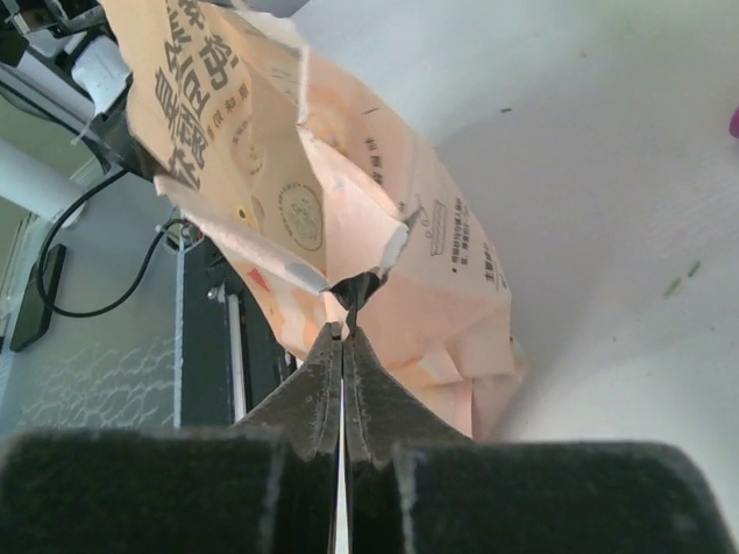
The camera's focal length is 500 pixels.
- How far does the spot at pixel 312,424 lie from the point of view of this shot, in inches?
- 3.1 inches.
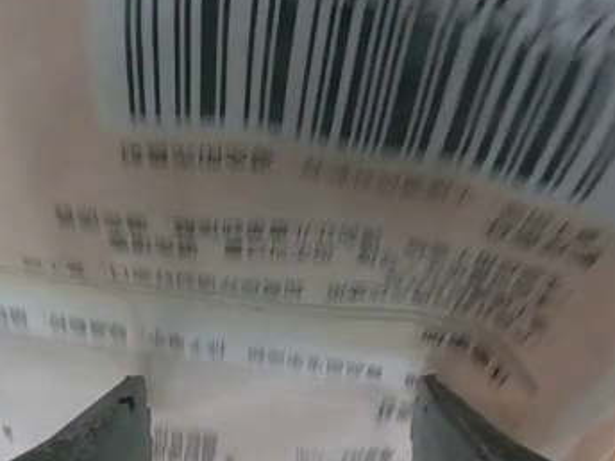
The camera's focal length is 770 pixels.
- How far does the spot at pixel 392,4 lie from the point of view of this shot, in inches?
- 4.2 inches.
